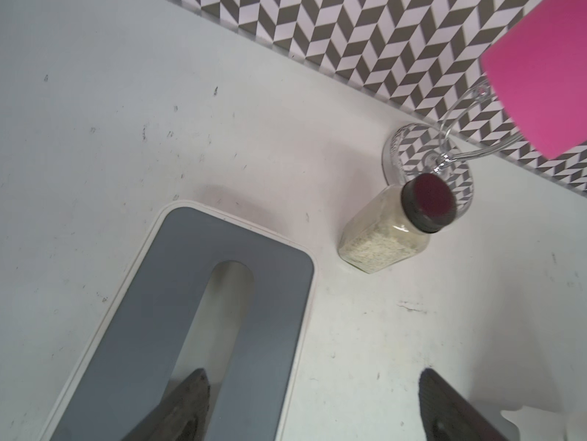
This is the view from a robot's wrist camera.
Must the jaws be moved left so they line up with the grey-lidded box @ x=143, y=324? Yes
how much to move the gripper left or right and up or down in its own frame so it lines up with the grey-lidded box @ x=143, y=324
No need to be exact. It's 10 cm left and 3 cm down in the gripper's frame.
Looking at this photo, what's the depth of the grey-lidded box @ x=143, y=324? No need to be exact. About 16 cm from the camera.
